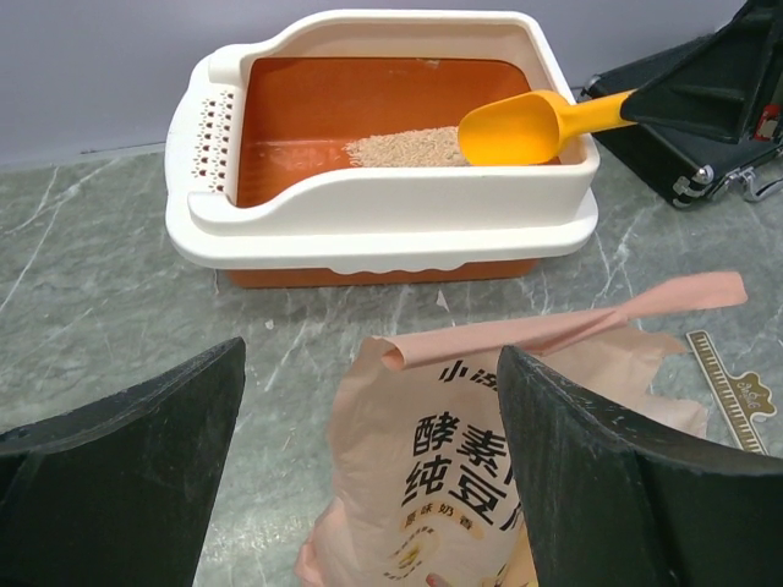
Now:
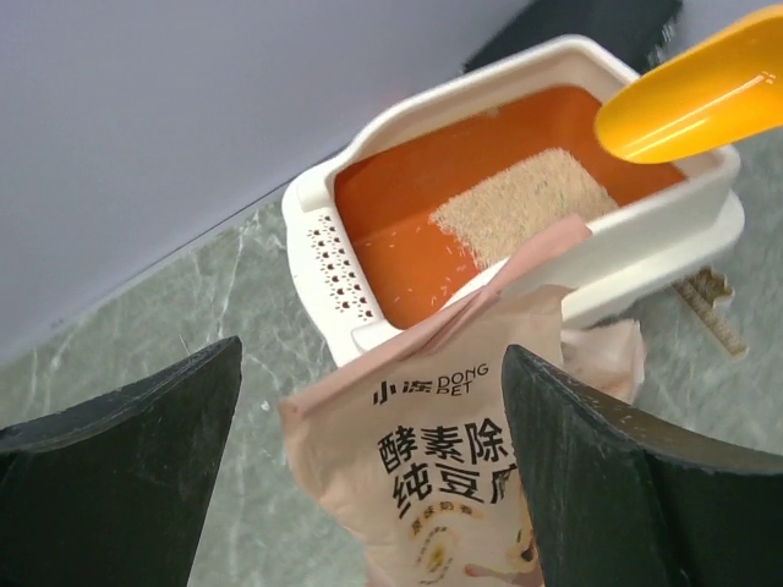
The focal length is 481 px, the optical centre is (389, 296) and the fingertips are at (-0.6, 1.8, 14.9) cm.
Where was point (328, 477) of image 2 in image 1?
[361, 436]
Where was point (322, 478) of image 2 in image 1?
[356, 434]
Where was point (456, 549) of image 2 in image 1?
[431, 555]
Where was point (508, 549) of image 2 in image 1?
[484, 578]
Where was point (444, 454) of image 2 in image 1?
[478, 460]
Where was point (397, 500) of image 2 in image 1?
[407, 486]
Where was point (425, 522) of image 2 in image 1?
[418, 518]
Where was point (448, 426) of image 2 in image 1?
[497, 434]
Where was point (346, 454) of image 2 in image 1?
[388, 419]
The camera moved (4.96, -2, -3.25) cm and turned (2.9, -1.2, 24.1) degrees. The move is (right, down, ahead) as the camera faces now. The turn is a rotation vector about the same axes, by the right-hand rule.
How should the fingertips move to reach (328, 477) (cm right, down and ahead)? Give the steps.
Same point in image 1: (361, 436)
Lens distortion: small
Corrected for the turn = (361, 436) rotated by (-2.9, 1.2, -24.1) degrees = (436, 459)
Disparity in x = 436 - 328 = 108 px
Pixels from centre = 436 - 389 = 47 px
Depth = (focal length * move right - pixels from centre * move ahead) / disparity = (481 * 4.96 - 47 * (-3.25)) / 108 = (2385.76 - (-152.75)) / 108 = 2538.51 / 108 = 23.5 cm
Right of the camera = (x - centre x) * depth / focal length = (328 - 389) * 23.5 / 481 = -3.0 cm
Down from the camera = (y - centre y) * depth / focal length = (477 - 296) * 23.5 / 481 = 8.8 cm
Offset = (right, down, depth) - fingertips = (-3.0, 8.8, 23.5) - (-0.6, 1.8, 14.9) = (-2.4, 7.0, 8.6) cm
Would the fingertips close on that exact spot? no
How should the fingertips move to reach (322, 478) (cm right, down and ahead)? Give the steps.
Same point in image 1: (356, 434)
Lens distortion: small
Corrected for the turn = (356, 434) rotated by (-2.9, 1.2, -24.1) degrees = (431, 459)
Disparity in x = 431 - 322 = 109 px
Pixels from centre = 431 - 389 = 42 px
Depth = (focal length * move right - pixels from centre * move ahead) / disparity = (481 * 4.96 - 42 * (-3.25)) / 109 = (2385.76 - (-136.5)) / 109 = 2522.26 / 109 = 23.1 cm
Right of the camera = (x - centre x) * depth / focal length = (322 - 389) * 23.1 / 481 = -3.2 cm
Down from the camera = (y - centre y) * depth / focal length = (478 - 296) * 23.1 / 481 = 8.7 cm
Offset = (right, down, depth) - fingertips = (-3.2, 8.7, 23.1) - (-0.6, 1.8, 14.9) = (-2.6, 6.9, 8.2) cm
Would the fingertips close on that exact spot? no
